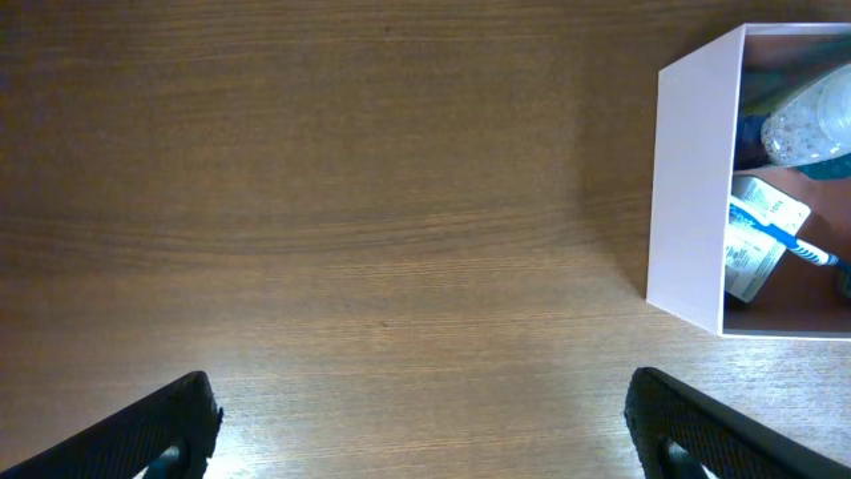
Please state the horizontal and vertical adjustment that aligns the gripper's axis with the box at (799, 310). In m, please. 0.302 meters right; 0.131 meters down.
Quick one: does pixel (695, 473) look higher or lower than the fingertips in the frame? Lower.
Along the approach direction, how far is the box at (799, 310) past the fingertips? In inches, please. Approximately 8.5 inches.
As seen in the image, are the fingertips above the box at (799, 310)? No.
